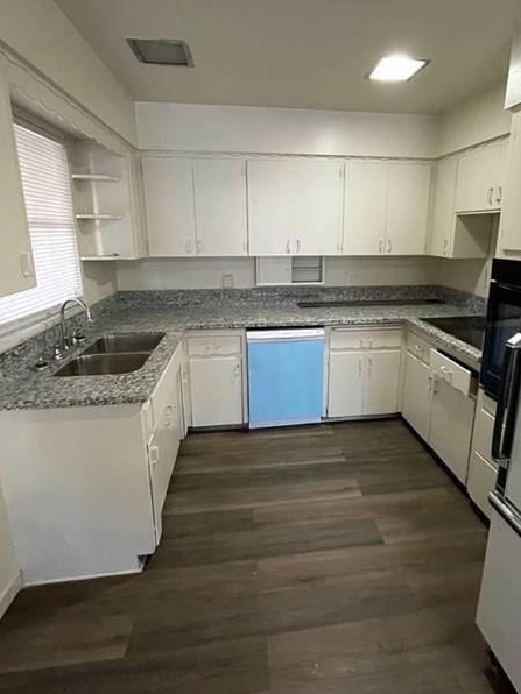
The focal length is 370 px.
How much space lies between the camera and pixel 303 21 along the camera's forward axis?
61.8 inches

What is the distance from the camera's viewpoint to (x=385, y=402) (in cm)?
319

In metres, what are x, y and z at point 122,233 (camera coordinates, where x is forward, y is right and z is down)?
(2.76, -1.02, -0.86)

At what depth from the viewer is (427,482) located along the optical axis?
2.49 m

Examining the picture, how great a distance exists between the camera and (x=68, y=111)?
5.90 ft

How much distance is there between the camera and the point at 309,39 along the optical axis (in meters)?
1.73

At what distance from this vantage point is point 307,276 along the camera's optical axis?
3.46 metres

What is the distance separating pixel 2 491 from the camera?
70.7 inches

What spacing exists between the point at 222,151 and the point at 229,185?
26 cm

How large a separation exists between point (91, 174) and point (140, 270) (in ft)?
3.02

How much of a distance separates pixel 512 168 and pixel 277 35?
1.41 m

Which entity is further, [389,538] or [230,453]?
[230,453]

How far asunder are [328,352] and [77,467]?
6.27ft

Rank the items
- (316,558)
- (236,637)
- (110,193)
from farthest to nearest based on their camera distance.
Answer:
(110,193) > (316,558) > (236,637)

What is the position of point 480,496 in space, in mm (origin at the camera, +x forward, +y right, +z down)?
(2168, 1294, 861)

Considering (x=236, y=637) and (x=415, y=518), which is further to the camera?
(x=415, y=518)

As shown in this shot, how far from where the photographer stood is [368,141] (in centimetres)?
288

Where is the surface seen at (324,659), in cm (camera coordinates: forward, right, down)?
(156, 26, 120)

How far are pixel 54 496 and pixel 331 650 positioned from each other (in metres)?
1.35

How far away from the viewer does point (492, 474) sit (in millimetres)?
2020

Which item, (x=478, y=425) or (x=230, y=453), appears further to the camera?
(x=230, y=453)

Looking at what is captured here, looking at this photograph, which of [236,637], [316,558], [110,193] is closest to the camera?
[236,637]

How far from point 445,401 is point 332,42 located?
2.26 metres
